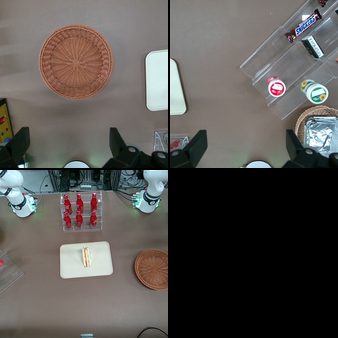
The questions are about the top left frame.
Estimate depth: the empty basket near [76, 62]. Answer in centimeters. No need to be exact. 57 cm.
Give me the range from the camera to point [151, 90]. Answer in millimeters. 608 mm.
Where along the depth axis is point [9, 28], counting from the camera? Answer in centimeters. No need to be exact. 56 cm.
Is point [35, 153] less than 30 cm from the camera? No.
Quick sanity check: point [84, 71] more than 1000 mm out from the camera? No.
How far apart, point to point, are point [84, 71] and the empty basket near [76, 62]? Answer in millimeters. 52 mm.
